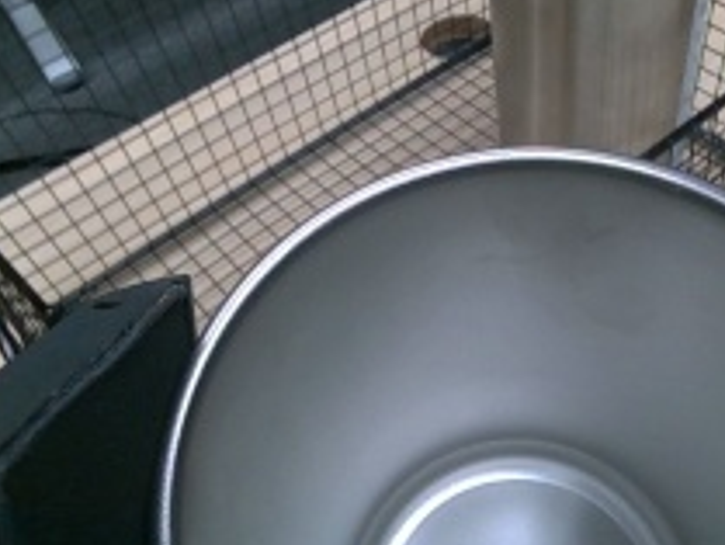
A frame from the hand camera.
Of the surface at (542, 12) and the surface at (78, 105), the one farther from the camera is the surface at (78, 105).
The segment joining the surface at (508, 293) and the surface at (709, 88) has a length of 15 inches.
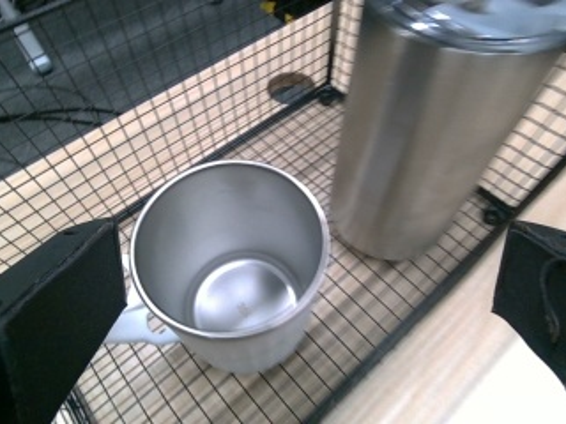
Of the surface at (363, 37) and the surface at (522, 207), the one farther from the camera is the surface at (522, 207).
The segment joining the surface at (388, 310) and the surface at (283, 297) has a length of 3 inches.
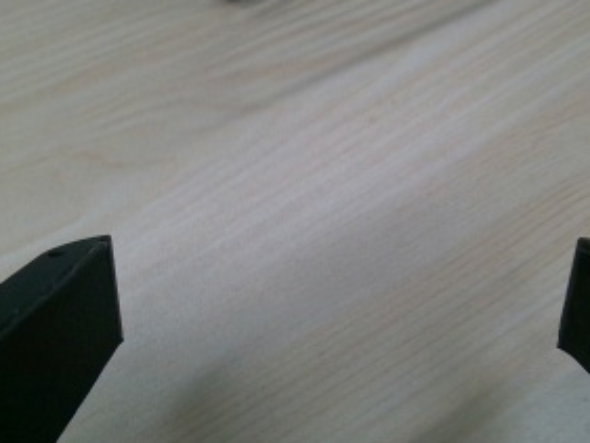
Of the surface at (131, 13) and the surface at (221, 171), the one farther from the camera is the surface at (131, 13).
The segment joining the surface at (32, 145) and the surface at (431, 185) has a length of 5 inches.
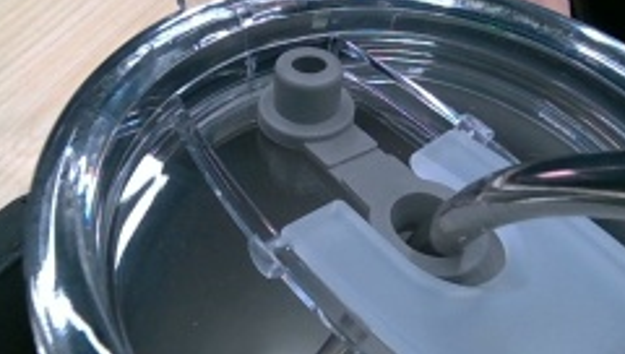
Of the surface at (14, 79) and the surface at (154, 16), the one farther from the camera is the surface at (154, 16).
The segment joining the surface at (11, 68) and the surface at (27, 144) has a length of 3 inches.
